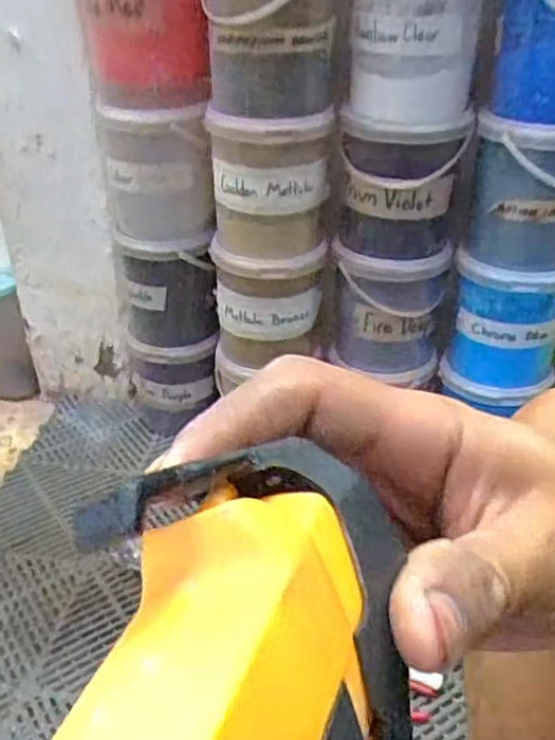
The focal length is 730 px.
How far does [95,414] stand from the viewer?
126.4 centimetres

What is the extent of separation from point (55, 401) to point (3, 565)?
0.411 m

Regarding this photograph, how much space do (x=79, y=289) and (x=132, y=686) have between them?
1110mm

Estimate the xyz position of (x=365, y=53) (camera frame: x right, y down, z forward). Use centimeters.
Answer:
(9.7, -35.0, 86.8)

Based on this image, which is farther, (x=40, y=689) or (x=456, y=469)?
(x=40, y=689)

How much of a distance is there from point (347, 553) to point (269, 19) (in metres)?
0.853

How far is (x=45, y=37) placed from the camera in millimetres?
1065

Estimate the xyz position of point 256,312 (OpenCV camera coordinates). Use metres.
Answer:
(-0.029, -0.076, 1.008)

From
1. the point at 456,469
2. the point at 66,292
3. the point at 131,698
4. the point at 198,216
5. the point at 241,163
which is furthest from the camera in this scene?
the point at 66,292

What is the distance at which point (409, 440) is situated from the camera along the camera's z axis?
0.180 m

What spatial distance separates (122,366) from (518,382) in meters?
0.651

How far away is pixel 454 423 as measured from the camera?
0.604 feet

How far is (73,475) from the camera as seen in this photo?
3.627ft

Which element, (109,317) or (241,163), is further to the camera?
(109,317)

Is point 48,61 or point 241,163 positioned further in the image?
point 48,61

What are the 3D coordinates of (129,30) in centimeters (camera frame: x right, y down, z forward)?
(-18.6, -42.0, 96.2)

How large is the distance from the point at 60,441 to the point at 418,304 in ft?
2.037

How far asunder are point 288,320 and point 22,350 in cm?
55.1

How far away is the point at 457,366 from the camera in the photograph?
102.2 centimetres

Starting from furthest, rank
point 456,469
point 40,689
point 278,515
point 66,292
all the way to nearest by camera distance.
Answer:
point 66,292, point 40,689, point 456,469, point 278,515

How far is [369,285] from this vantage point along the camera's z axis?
3.236 feet

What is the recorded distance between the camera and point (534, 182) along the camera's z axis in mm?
868

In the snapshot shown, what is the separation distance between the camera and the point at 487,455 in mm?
182
